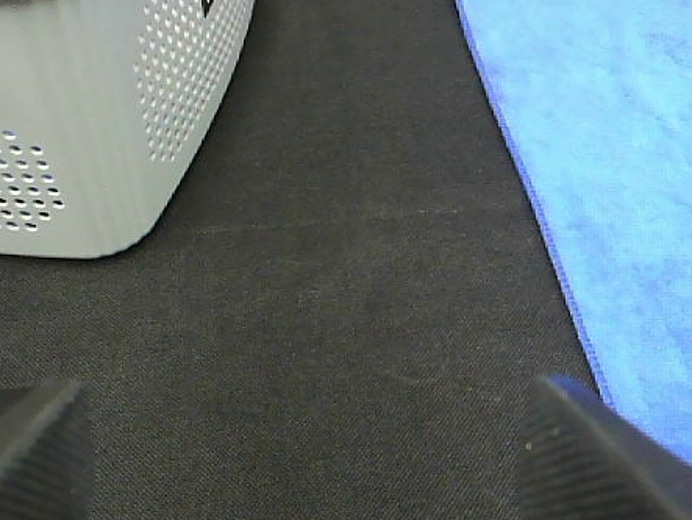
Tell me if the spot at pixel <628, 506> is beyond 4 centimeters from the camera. yes
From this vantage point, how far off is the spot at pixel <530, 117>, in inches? 19.5 inches
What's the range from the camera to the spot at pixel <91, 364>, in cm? 37.4 centimeters
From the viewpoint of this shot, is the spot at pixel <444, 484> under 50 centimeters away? yes
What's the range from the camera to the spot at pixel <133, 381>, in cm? 36.9 centimeters
